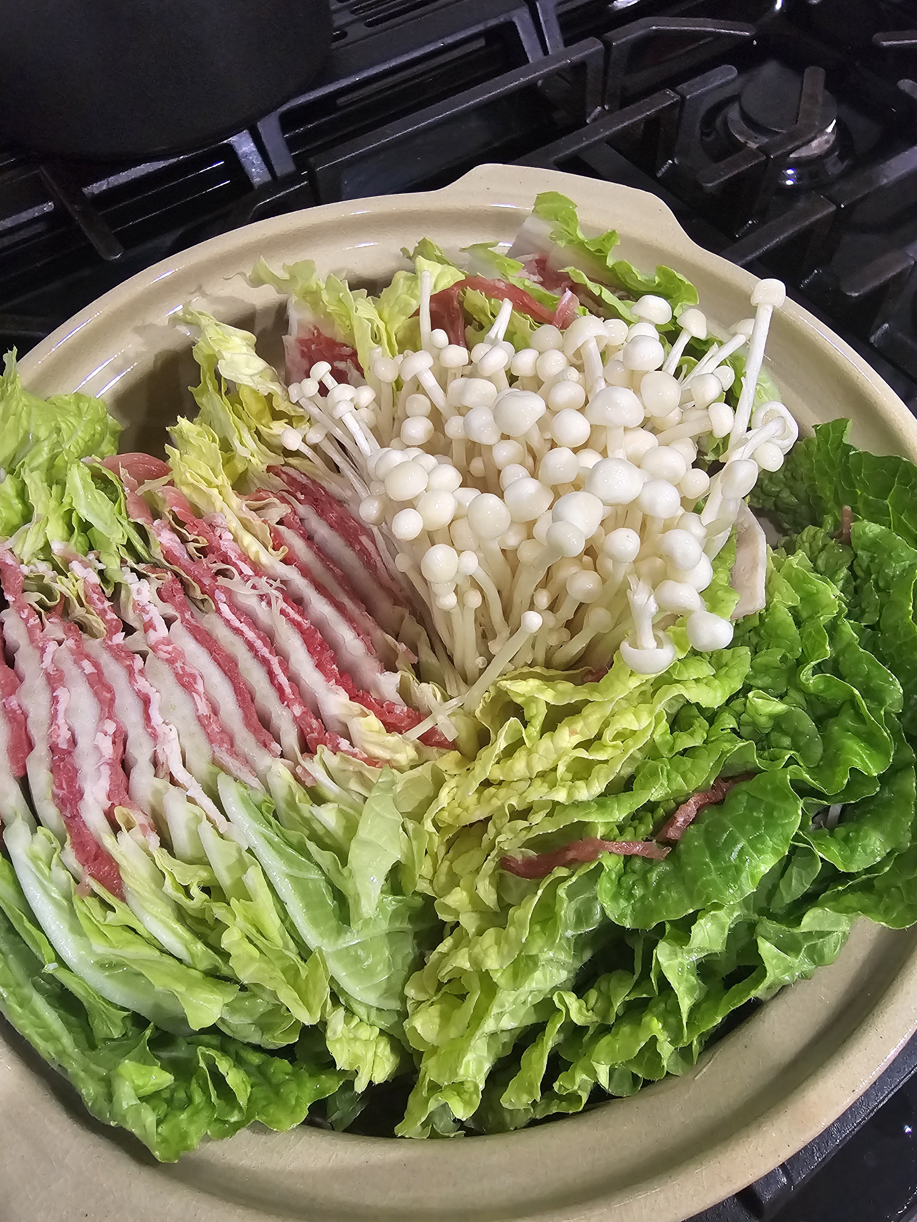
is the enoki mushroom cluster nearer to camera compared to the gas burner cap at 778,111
yes
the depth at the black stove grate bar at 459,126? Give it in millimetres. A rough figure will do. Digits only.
589
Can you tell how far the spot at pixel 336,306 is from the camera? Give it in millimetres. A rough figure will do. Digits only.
446
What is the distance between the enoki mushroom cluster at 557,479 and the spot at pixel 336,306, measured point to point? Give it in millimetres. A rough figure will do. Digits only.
134
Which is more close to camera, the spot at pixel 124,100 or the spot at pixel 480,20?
spot at pixel 124,100
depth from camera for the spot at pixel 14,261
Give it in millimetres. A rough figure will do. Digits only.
554
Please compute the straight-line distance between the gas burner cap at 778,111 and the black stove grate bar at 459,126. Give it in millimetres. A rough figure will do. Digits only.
159
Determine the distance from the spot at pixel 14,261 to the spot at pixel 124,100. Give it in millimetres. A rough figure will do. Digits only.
100
